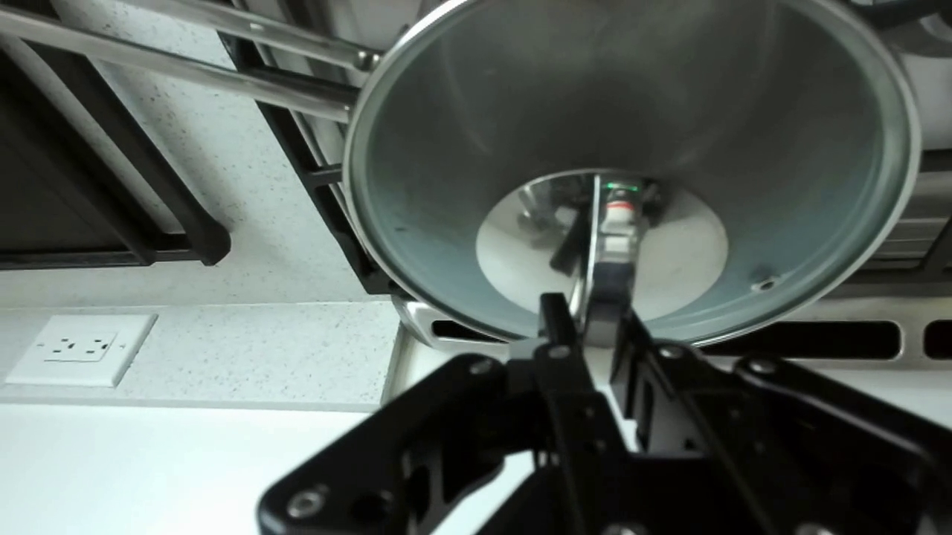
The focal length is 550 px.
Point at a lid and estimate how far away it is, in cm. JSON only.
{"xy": [431, 186], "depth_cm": 18.1}
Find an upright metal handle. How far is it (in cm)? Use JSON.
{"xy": [605, 290], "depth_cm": 15.5}
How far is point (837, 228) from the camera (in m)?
0.174
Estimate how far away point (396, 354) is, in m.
0.473
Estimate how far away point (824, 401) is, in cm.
10.7
